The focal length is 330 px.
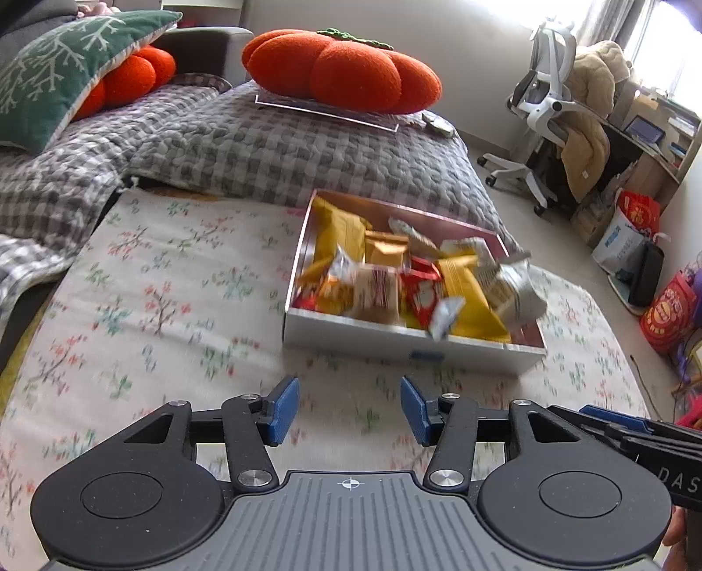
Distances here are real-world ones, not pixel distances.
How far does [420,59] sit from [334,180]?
1.976 metres

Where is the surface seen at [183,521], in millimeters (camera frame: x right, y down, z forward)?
(-30, 39, 44)

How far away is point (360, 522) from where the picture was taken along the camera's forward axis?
0.049 metres

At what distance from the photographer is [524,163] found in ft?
5.569

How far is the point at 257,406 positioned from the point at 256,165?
1.208 ft

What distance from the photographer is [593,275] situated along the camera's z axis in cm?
131.2

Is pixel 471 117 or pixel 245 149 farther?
pixel 471 117

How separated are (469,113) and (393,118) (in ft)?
6.331

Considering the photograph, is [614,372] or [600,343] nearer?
[614,372]

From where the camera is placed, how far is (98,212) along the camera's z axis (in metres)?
0.275

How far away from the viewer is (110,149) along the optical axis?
0.322 meters

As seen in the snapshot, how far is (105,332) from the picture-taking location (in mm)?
229

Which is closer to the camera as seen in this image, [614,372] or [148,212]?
[148,212]

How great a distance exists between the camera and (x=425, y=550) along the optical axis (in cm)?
4.1

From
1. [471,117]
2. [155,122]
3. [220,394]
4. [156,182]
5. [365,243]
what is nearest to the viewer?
[220,394]

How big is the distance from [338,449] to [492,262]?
0.241 metres

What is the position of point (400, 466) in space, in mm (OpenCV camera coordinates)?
(37, 125, 228)

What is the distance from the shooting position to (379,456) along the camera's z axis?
231 mm

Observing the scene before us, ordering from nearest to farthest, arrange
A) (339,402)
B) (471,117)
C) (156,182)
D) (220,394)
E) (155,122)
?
(220,394) < (339,402) < (156,182) < (155,122) < (471,117)

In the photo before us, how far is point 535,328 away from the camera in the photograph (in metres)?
0.299

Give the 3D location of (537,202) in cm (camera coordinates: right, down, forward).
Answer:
(112.7, -61.5, 169.9)

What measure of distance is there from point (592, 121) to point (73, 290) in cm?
199.6

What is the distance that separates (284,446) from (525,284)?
25.5 cm
